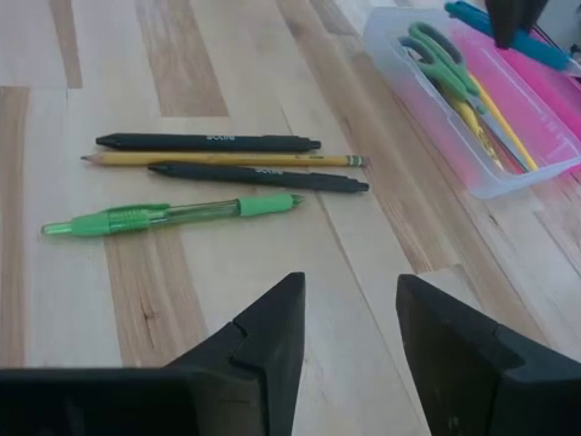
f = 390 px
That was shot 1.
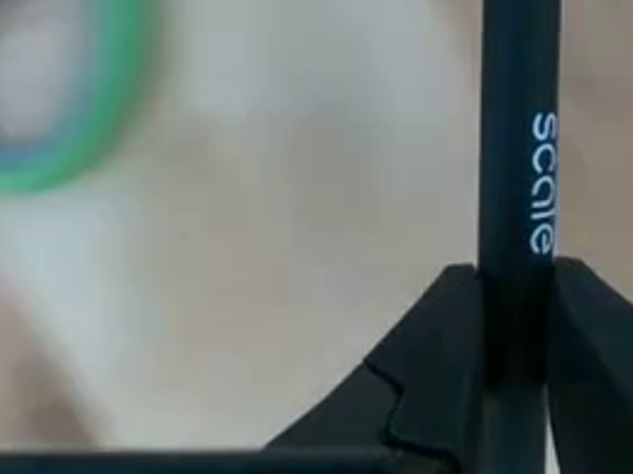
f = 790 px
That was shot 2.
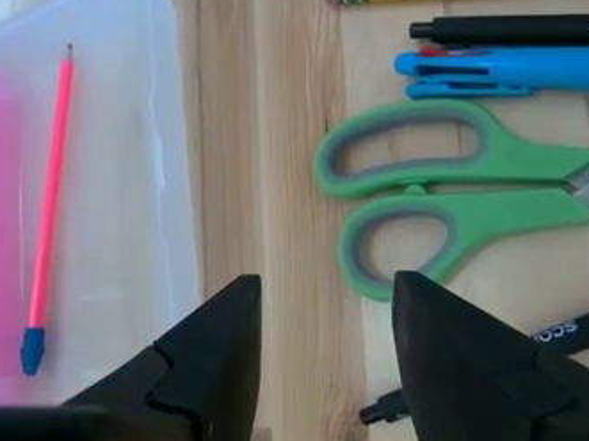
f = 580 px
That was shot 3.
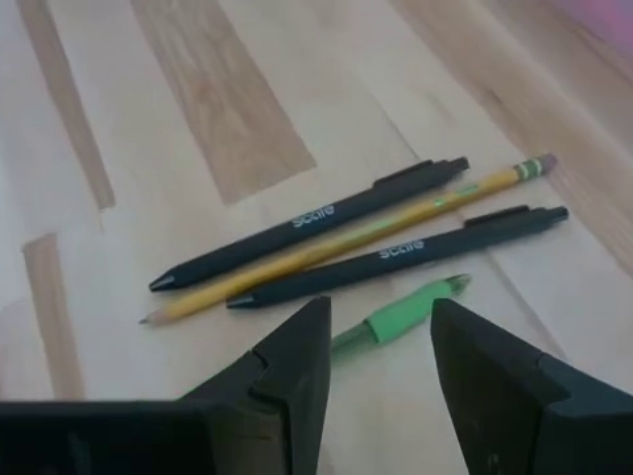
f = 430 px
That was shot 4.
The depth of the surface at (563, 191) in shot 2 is thirteen centimetres.
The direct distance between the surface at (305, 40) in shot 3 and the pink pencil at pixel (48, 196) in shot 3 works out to sixteen centimetres.
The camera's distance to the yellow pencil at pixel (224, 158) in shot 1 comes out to twenty-six centimetres.
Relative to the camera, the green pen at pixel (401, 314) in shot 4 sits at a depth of sixteen centimetres.
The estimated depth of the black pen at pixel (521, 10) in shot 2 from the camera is nine centimetres.
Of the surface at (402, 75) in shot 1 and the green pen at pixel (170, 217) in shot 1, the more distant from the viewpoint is the surface at (402, 75) in shot 1.
